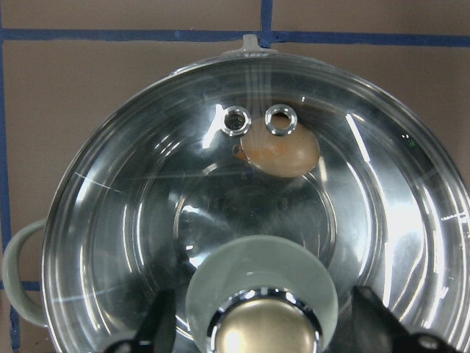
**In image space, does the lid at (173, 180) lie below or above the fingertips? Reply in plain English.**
The lid at (173, 180) appears above the fingertips in the photo.

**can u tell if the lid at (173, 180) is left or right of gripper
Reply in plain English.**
To bring the tool in line with the lid at (173, 180), nudge it left.

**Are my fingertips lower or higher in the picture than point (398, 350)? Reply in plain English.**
The fingertips are higher in the picture.

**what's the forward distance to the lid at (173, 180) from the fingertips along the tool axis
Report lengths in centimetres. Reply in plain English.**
Looking down the gripper's axis, the fingertips are behind the lid at (173, 180) by 11.5 centimetres.

